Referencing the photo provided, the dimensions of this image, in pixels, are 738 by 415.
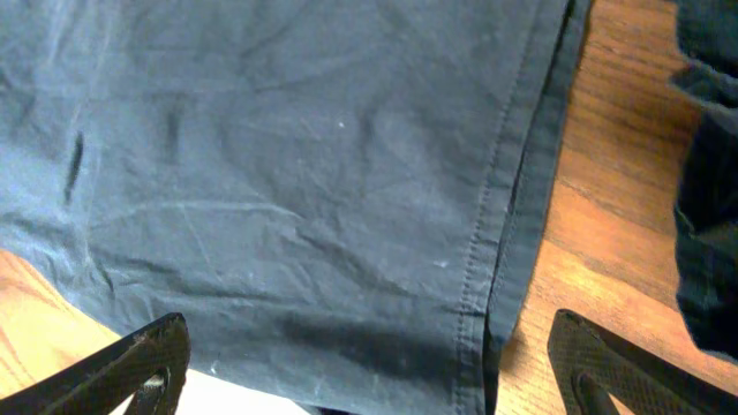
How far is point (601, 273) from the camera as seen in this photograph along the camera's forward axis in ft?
0.545

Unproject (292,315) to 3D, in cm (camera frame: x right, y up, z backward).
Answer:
(-4.3, -6.4, -21.9)

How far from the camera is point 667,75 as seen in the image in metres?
0.156

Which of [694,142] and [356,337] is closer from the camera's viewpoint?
[694,142]

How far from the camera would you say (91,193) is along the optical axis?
27.1cm

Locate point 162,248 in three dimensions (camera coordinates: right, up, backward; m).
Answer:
(-0.137, -0.029, -0.251)

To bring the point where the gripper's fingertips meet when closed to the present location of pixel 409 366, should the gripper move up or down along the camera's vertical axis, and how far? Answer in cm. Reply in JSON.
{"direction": "down", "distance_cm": 4.9}

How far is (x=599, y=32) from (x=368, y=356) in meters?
0.193

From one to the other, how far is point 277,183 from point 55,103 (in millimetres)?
204

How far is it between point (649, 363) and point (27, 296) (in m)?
0.404

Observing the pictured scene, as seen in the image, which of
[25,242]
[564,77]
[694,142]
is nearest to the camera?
[694,142]

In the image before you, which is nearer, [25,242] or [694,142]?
[694,142]

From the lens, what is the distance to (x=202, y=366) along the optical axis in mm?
240

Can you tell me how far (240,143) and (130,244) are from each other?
0.376ft

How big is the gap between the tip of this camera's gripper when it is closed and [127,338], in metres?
0.053

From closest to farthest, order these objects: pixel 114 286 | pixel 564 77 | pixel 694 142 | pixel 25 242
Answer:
pixel 694 142 < pixel 564 77 < pixel 114 286 < pixel 25 242

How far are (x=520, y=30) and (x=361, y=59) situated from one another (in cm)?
7.9

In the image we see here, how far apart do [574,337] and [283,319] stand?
0.564ft

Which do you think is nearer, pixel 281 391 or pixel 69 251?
pixel 281 391

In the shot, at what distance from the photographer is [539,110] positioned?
0.173 metres

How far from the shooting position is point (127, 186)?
26.0 cm

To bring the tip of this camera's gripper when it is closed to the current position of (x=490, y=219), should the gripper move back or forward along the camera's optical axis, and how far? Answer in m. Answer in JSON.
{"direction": "forward", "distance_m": 0.086}

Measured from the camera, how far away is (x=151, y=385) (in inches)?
3.29

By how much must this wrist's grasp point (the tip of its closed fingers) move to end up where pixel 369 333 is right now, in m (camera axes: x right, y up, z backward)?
(0.002, -0.035, -0.109)

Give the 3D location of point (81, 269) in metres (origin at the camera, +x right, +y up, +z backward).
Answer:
(-0.213, -0.047, -0.277)

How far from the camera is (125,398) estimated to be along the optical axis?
0.238 feet

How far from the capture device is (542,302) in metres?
0.175
